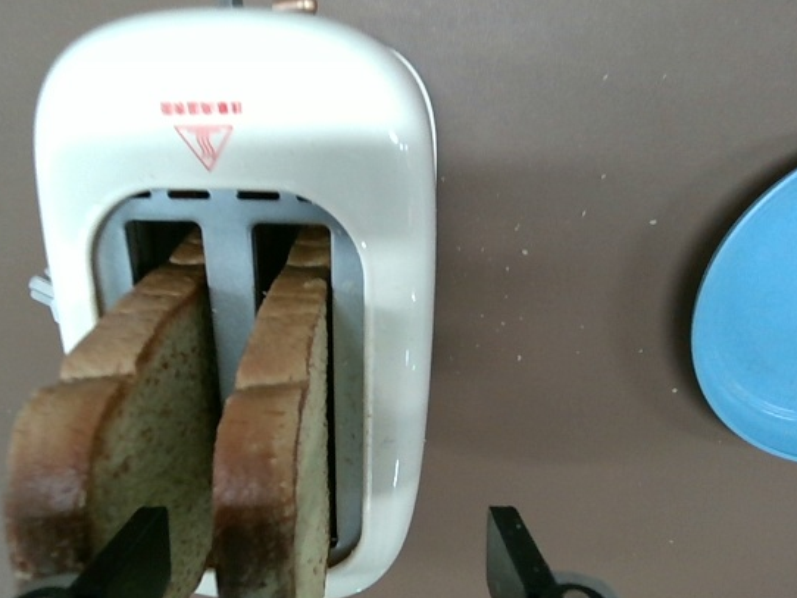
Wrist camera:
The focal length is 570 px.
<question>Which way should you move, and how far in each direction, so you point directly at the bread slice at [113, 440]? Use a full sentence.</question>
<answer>Centering the claw on the bread slice at [113, 440] means moving it 2.1 inches left and 1.2 inches up.</answer>
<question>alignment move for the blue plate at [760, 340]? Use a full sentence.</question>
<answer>The lateral and vertical move bringing the gripper in line with the blue plate is 9.6 inches right and 1.1 inches up.</answer>
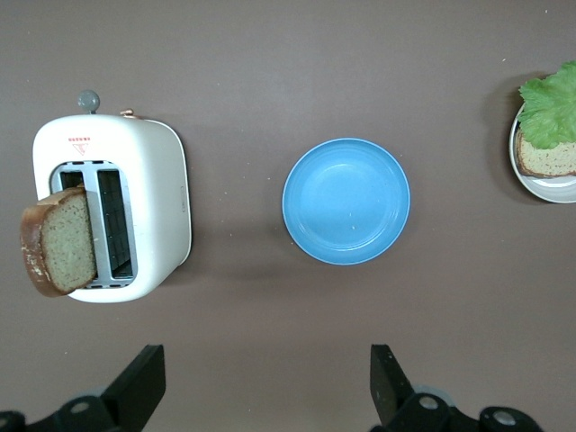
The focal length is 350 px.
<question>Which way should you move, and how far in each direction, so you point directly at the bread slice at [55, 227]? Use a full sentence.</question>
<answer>Centering the claw on the bread slice at [55, 227] means moving it 9.0 inches left and 1.5 inches up.</answer>
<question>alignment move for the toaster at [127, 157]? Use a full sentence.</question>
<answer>The lateral and vertical move bringing the gripper in line with the toaster is 6.8 inches left and 4.4 inches up.</answer>
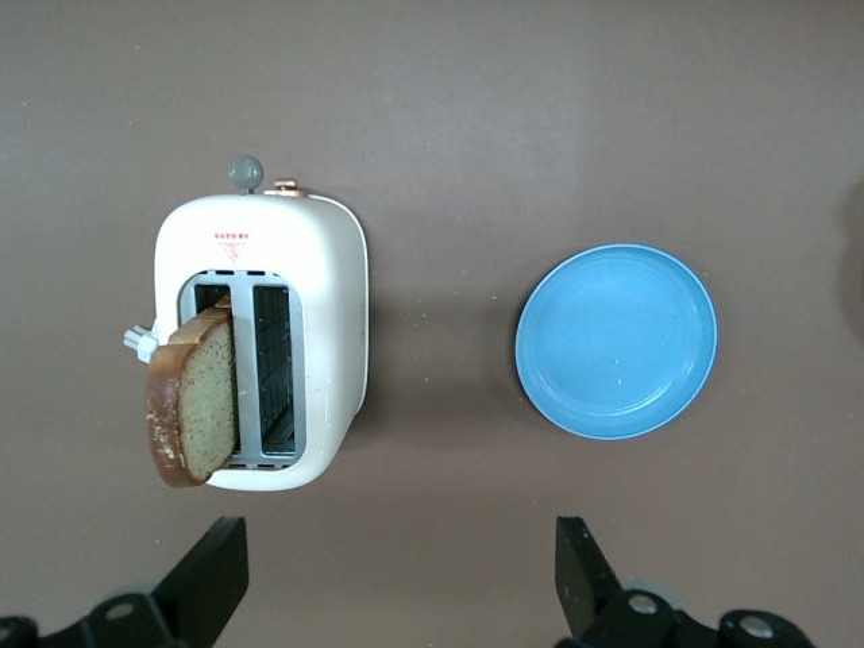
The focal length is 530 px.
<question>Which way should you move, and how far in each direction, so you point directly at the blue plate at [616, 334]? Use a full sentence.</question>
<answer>Centering the claw on the blue plate means moving it 7.5 inches right and 1.0 inches up.</answer>
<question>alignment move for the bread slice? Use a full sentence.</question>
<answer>The lateral and vertical move bringing the gripper in line with the bread slice is 5.6 inches left and 0.7 inches up.</answer>
